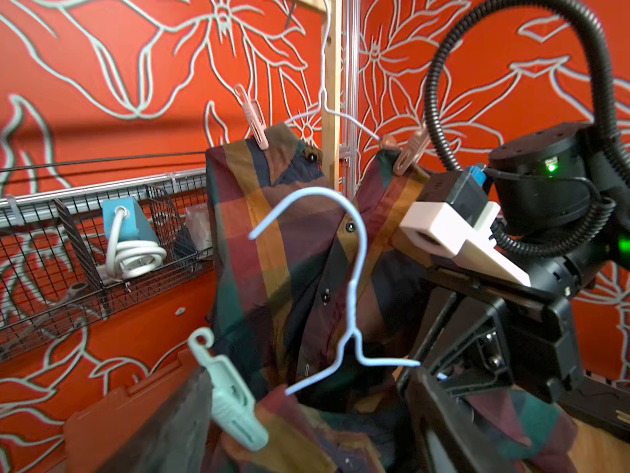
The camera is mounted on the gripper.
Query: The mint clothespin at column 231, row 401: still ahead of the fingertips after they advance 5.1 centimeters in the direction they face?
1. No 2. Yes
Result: 1. No
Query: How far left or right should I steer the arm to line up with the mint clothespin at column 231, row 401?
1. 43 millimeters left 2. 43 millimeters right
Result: 1. 43 millimeters left
